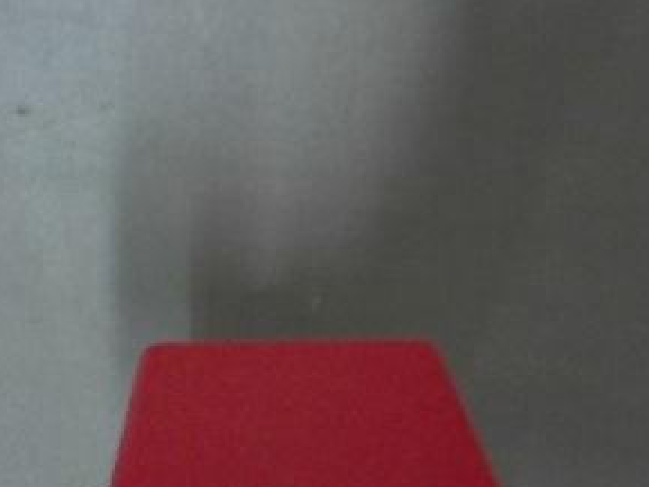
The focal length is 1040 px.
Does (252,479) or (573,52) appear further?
(573,52)

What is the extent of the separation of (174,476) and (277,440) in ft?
0.052

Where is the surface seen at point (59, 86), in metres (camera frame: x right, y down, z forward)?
(-0.048, -0.028, 0.183)

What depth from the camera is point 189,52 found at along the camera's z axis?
0.182m

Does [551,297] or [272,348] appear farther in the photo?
[551,297]

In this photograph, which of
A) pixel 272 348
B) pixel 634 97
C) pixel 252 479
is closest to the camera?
pixel 252 479

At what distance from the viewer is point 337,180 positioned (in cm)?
19.0

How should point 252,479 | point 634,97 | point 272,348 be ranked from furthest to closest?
point 634,97, point 272,348, point 252,479

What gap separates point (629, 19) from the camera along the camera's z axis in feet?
0.602

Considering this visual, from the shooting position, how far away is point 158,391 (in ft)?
0.500

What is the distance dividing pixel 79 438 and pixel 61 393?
1.0cm

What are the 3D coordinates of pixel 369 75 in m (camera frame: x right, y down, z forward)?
(0.008, -0.030, 0.185)

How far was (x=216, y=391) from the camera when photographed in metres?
0.153

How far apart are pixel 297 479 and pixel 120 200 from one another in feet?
0.248

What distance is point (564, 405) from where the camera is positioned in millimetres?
205

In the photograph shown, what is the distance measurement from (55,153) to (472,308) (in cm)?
8.3

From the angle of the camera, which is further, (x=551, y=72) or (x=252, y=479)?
(x=551, y=72)

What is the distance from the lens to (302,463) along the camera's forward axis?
0.450 feet

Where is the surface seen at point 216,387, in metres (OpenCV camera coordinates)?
(-0.016, 0.021, 0.155)

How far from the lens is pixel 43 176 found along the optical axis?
0.188 metres

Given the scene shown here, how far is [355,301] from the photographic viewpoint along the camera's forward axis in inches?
7.78

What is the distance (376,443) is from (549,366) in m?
0.070
